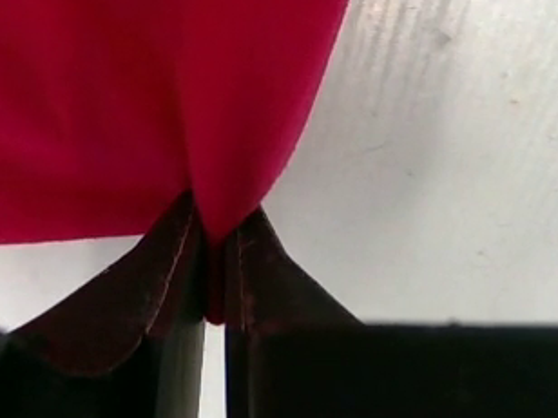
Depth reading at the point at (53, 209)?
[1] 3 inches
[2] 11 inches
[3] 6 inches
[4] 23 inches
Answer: [3]
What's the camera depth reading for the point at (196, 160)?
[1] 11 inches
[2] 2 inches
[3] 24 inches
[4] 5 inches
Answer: [4]
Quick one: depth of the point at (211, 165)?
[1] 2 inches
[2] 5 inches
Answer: [2]
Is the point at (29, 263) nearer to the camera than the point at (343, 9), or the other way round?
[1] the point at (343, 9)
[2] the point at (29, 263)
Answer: [1]
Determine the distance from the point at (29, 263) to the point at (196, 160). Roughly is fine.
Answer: 2 inches
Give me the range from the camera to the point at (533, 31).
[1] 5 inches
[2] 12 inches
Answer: [1]
